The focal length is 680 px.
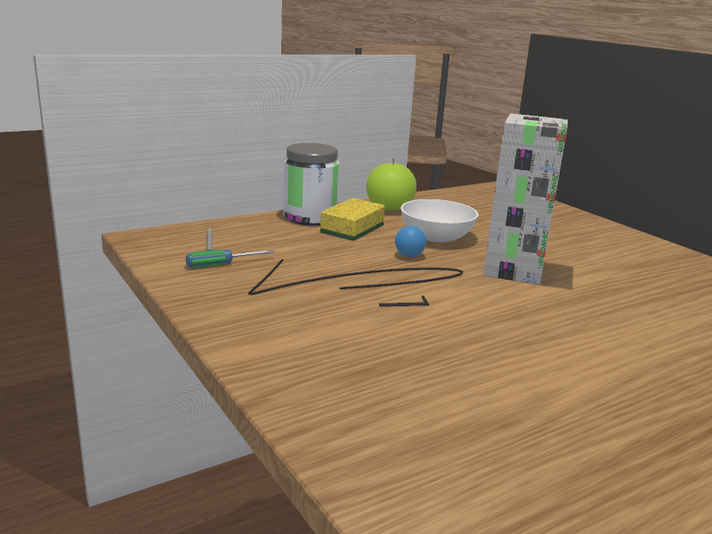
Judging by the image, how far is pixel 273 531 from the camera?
1.422 meters

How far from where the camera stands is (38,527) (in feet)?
4.585

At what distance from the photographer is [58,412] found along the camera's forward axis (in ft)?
5.782

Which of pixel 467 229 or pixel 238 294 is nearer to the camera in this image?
pixel 238 294

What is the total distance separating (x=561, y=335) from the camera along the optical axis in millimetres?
734

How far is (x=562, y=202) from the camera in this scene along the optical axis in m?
1.257

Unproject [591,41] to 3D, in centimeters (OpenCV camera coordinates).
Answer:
(39.8, -38.2, 114.7)

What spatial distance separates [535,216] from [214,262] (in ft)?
1.317

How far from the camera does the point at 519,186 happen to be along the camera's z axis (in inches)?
32.35

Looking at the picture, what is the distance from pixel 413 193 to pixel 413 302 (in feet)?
1.103

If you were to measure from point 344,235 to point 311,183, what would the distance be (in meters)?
0.092

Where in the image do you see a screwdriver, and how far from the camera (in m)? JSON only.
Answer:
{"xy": [215, 257], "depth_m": 0.848}

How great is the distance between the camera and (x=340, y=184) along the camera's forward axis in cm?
151.6

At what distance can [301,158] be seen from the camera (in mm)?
981

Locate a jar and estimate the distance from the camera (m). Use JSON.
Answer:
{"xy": [310, 182], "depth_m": 0.988}

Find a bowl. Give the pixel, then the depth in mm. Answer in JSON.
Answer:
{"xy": [440, 214], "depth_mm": 1040}

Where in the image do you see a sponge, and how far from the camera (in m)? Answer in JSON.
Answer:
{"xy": [351, 219], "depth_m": 0.958}

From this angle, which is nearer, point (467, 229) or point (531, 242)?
point (531, 242)

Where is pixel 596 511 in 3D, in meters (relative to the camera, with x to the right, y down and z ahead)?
(0.172, 0.174, 0.484)

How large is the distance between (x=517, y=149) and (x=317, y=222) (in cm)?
33.2
